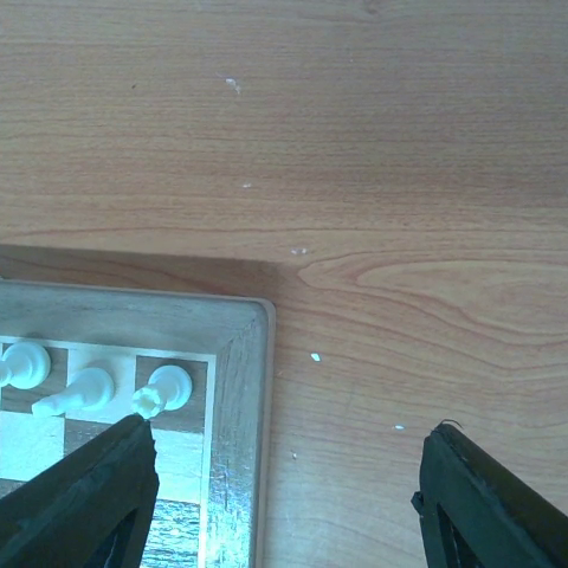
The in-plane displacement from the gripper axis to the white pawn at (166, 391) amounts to 4.8 centimeters to the left and 4.1 centimeters down.
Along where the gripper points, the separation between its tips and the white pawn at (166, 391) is 6.9 centimeters.
